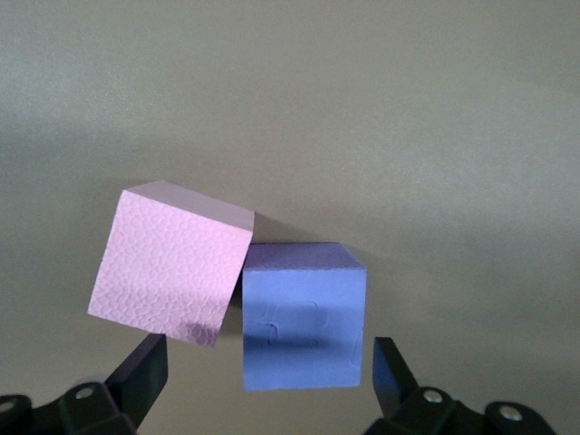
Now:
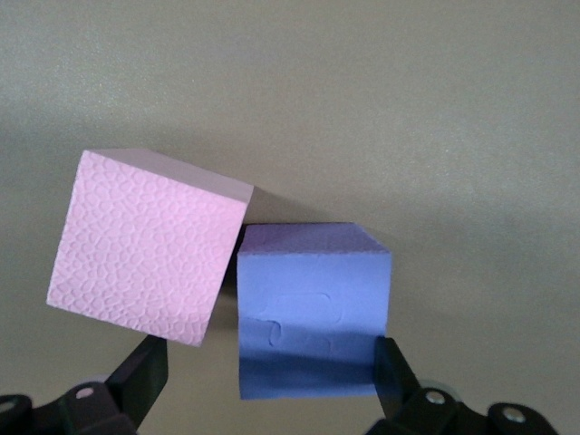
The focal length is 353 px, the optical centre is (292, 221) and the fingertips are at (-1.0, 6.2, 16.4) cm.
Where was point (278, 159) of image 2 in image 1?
[275, 189]
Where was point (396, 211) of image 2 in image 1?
[375, 233]
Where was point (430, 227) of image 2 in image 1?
[404, 246]
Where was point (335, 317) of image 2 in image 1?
[321, 321]
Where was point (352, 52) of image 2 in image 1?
[338, 100]
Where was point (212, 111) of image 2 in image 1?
[219, 146]
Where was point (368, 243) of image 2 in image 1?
[348, 261]
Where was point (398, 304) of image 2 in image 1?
[378, 311]
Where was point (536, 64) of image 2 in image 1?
[488, 111]
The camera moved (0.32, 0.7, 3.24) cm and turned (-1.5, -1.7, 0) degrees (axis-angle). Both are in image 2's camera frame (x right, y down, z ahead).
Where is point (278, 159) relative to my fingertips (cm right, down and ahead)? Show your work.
Same point in image 1: (275, 189)
Lens distortion: small
Corrected for the turn = (275, 189) rotated by (1.5, 1.7, 0) degrees = (285, 180)
Shift in y = 180 − 159 = 21 px
Pixels from centre = 180 − 221 = -41 px
Depth = (focal length × move down − pixels from centre × move ahead) / shift = (353 × 0.7 − (-41) × 3.24) / 21 = (247.1 − (-132.84)) / 21 = 379.94 / 21 = 18.1 cm
Right of the camera = (x − centre x) × depth / focal length = (278 − 292) × 18.1 / 353 = -0.7 cm
Down from the camera = (y − centre y) × depth / focal length = (159 − 221) × 18.1 / 353 = -3.2 cm
From the fingertips = (right, down, depth) − fingertips = (-0.7, -3.2, 18.1) − (-1.0, 6.2, 16.4) = (0.3, -9.4, 1.7) cm
Between the fingers? no
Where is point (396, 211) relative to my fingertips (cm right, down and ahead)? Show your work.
Same point in image 1: (375, 233)
Lens distortion: small
Corrected for the turn = (375, 233) rotated by (1.5, 1.7, 0) degrees = (386, 224)
Shift in y = 224 − 211 = 13 px
Pixels from centre = 224 − 221 = 3 px
Depth = (focal length × move down − pixels from centre × move ahead) / shift = (353 × 0.7 − 3 × 3.24) / 13 = (247.1 − 9.72) / 13 = 237.38 / 13 = 18.3 cm
Right of the camera = (x − centre x) × depth / focal length = (396 − 292) × 18.3 / 353 = 5.4 cm
Down from the camera = (y − centre y) × depth / focal length = (211 − 221) × 18.3 / 353 = -0.5 cm
From the fingertips = (right, down, depth) − fingertips = (5.4, -0.5, 18.3) − (-1.0, 6.2, 16.4) = (6.4, -6.7, 1.9) cm
Between the fingers? no
